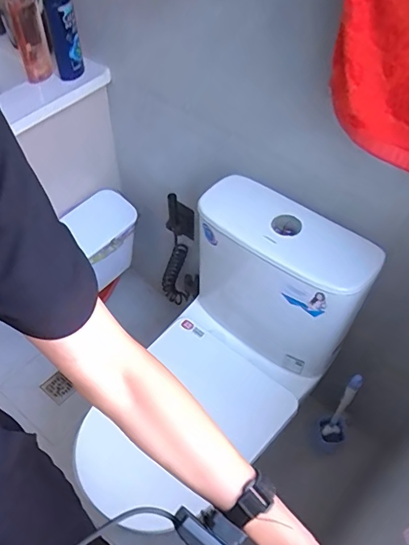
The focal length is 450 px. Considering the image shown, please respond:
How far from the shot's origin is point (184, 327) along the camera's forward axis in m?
1.105

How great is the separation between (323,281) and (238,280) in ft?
0.790

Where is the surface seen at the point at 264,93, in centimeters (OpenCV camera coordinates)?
(11.5, -34.9, 95.2)

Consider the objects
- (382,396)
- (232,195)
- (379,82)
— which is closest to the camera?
(379,82)

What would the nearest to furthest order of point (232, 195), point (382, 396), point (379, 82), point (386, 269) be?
point (379, 82)
point (232, 195)
point (386, 269)
point (382, 396)

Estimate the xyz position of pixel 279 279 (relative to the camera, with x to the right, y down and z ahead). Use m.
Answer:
(0.143, 0.016, 0.879)

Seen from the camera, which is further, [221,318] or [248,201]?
[221,318]

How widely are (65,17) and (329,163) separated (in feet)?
2.095

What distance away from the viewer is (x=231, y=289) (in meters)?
1.091

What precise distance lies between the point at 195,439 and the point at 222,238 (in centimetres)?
58.2

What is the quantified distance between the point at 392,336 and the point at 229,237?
556 mm

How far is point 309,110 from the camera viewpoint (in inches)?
35.04

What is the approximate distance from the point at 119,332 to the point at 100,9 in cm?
100.9

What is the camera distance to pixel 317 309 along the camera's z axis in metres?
0.876

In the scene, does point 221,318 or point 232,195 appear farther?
point 221,318

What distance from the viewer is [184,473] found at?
0.381 metres

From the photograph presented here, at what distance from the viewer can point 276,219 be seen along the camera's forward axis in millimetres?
902

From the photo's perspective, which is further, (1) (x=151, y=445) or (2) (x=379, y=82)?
(2) (x=379, y=82)

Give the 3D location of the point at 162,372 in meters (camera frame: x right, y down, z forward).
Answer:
(-0.038, 0.091, 0.398)

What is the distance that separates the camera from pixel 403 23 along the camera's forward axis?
0.595 metres

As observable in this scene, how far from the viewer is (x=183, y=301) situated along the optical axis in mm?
1543

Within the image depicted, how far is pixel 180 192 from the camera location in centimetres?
124.0

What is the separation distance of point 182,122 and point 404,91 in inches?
24.08
